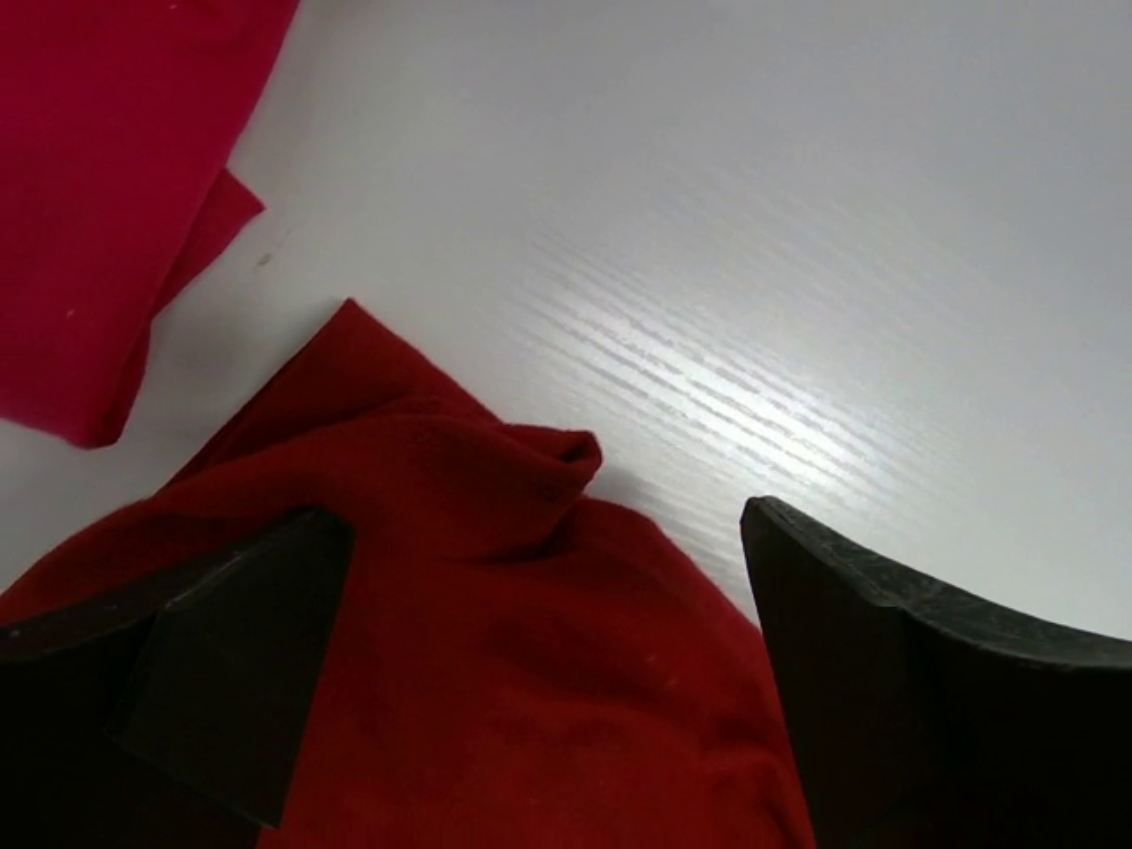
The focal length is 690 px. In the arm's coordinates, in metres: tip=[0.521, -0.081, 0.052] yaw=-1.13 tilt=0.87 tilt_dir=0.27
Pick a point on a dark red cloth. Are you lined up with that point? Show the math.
Dark red cloth: at (540, 681)
Spot straight below the gripper: (538, 505)
Offset right in the image ≈ 0.002 m
Offset up in the image ≈ -0.045 m
Image right, in the arm's axes = (cos(yaw), sin(yaw)) = (cos(-1.13), sin(-1.13)) = (0.427, -0.904)
Image up, in the arm's axes = (-sin(yaw), cos(yaw)) = (0.904, 0.427)
Move = offset right × image right + offset up × image up = 0.002 × (0.427, -0.904) + (-0.045) × (0.904, 0.427) = (-0.040, -0.021) m
Target = tip + move = (0.521, -0.081) + (-0.040, -0.021) = (0.481, -0.102) m
Distance to move = √((-0.040)² + (-0.021)²) = 0.045 m
Lined up (within 0.02 m)? 0.045 ≥ 0.02, so no
